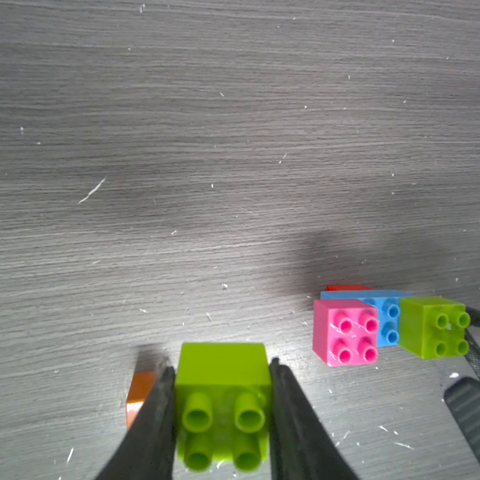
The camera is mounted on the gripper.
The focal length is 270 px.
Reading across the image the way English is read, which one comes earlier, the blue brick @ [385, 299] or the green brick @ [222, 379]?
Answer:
The green brick.
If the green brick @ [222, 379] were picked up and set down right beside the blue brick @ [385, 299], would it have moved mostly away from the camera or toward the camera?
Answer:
Away from the camera.
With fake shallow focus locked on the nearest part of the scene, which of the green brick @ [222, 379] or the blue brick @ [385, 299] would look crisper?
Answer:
The green brick.
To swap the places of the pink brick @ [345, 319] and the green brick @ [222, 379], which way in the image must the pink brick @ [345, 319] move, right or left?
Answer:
Left.
